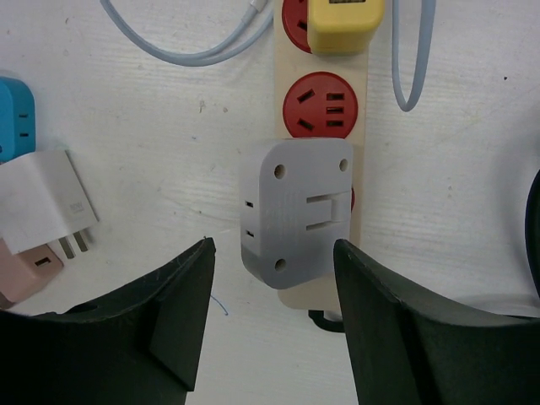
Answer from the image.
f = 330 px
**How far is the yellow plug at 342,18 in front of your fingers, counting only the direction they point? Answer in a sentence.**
The fingertips would draw level with the yellow plug at 342,18 after a forward move of 1.6 inches.

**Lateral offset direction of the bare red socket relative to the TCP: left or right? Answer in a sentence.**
To center on the bare red socket, the arm must translate right.

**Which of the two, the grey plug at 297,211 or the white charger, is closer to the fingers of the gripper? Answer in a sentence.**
Between the grey plug at 297,211 and the white charger, my fingertips are closest to the grey plug.

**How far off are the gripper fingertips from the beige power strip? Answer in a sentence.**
Measured at the fingertips, my distance to the beige power strip is 2.2 inches.

